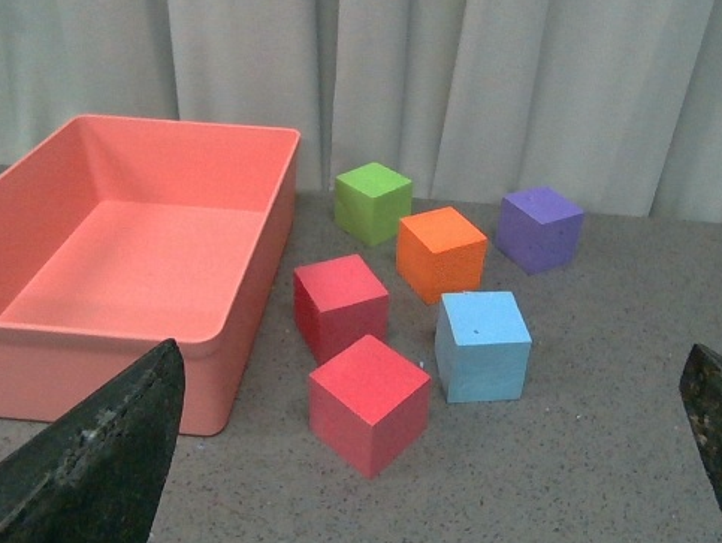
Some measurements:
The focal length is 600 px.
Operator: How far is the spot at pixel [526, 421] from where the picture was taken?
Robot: 45.1 centimeters
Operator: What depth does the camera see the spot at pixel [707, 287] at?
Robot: 60.4 centimeters
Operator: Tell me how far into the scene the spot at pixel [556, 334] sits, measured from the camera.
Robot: 53.4 centimeters
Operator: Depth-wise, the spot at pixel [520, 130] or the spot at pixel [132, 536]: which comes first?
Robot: The spot at pixel [132, 536]
